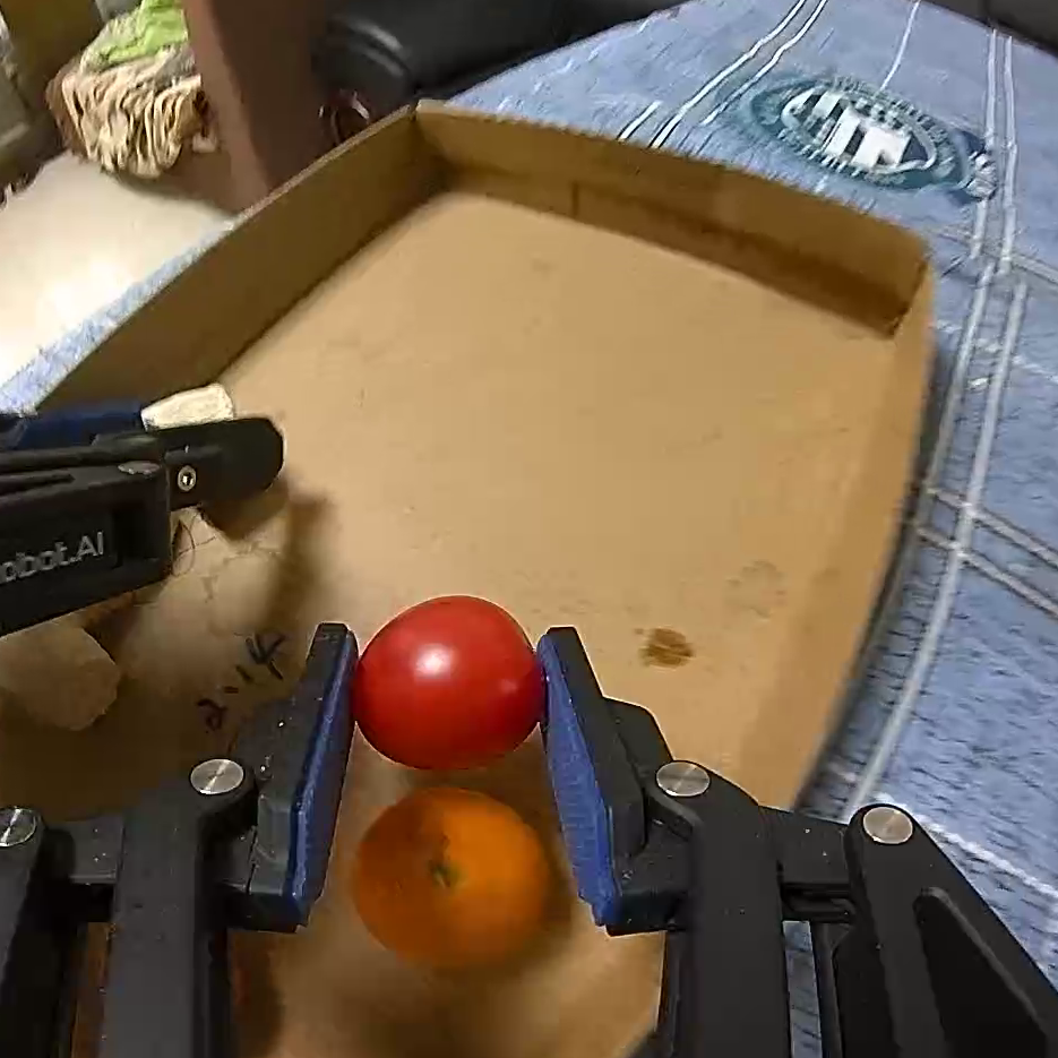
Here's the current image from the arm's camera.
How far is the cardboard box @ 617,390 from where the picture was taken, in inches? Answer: 7.5in
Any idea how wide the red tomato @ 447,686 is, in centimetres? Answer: 3.1cm
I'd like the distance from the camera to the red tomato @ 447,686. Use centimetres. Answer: 10.5cm
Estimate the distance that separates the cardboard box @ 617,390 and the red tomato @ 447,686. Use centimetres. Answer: 11.4cm
